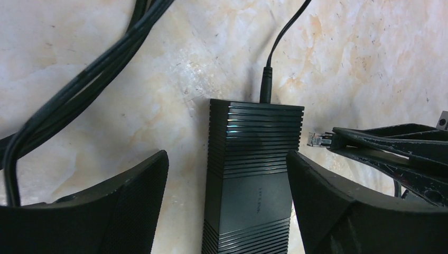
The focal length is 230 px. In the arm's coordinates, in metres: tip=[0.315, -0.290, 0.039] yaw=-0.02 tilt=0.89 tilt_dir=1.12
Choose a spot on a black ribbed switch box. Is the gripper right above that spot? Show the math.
Black ribbed switch box: at (254, 129)
Where the gripper would land: (227, 156)
Gap right in the image ≈ 0.018 m
Gap up in the image ≈ 0.017 m
Image right, in the arm's axes = (cos(yaw), sin(yaw)) = (cos(-0.02), sin(-0.02)) = (1.000, -0.020)
Image up, in the arm's axes = (-sin(yaw), cos(yaw)) = (0.020, 1.000)
Move = gap right × image right + gap up × image up = 0.018 × (1.000, -0.020) + 0.017 × (0.020, 1.000) = (0.018, 0.017) m
Goal = tip + move = (0.315, -0.290) + (0.018, 0.017) = (0.333, -0.273) m
Length of the move = √(0.018² + 0.017²) = 0.025 m
Lined up (within 0.02 m)? 0.025 ≥ 0.02, so no
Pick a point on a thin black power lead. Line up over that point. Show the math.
Thin black power lead: at (266, 79)
Where the gripper would land: (227, 156)
Gap right in the image ≈ 0.034 m
Gap up in the image ≈ 0.053 m
Image right, in the arm's axes = (cos(yaw), sin(yaw)) = (cos(-0.02), sin(-0.02)) = (1.000, -0.020)
Image up, in the arm's axes = (-sin(yaw), cos(yaw)) = (0.020, 1.000)
Move = gap right × image right + gap up × image up = 0.034 × (1.000, -0.020) + 0.053 × (0.020, 1.000) = (0.035, 0.052) m
Goal = tip + move = (0.315, -0.290) + (0.035, 0.052) = (0.350, -0.238) m
Length of the move = √(0.035² + 0.052²) = 0.063 m
Lined up already (within 0.02 m)? 0.063 ≥ 0.02, so no
